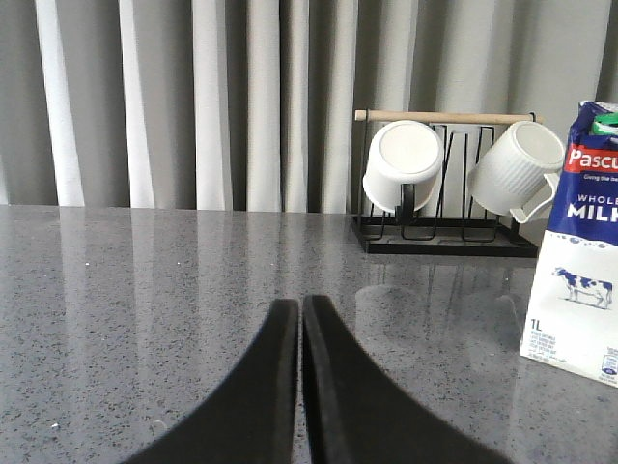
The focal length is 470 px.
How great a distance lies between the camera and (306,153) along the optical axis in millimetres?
784

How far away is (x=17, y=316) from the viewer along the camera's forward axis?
16.66 inches

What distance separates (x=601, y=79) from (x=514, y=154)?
342 mm

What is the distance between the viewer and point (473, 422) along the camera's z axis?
313 millimetres

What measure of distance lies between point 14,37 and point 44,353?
58.1 cm

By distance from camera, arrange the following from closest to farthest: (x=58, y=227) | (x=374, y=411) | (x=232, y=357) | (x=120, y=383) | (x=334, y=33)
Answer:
1. (x=374, y=411)
2. (x=120, y=383)
3. (x=232, y=357)
4. (x=58, y=227)
5. (x=334, y=33)

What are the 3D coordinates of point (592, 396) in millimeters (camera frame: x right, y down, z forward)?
(203, 134, 343)

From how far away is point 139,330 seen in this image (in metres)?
0.407

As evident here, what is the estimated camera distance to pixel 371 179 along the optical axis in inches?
23.78

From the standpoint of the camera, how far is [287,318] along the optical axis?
0.101 m

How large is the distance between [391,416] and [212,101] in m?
0.727

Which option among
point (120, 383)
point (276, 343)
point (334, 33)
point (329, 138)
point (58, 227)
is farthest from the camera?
point (329, 138)

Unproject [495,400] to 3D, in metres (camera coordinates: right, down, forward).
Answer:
(0.131, 0.133, 0.335)

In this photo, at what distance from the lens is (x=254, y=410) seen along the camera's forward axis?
68 millimetres

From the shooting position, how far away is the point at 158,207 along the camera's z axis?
2.577 ft

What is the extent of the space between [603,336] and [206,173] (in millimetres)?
599

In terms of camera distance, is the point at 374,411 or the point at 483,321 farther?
the point at 483,321

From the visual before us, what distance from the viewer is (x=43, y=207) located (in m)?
0.757

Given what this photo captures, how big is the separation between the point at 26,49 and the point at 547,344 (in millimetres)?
812

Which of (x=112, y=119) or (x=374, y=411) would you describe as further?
(x=112, y=119)

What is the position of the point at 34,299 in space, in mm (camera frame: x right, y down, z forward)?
(-262, 84, 455)

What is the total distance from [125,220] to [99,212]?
68 mm

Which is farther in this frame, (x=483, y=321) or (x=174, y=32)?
(x=174, y=32)
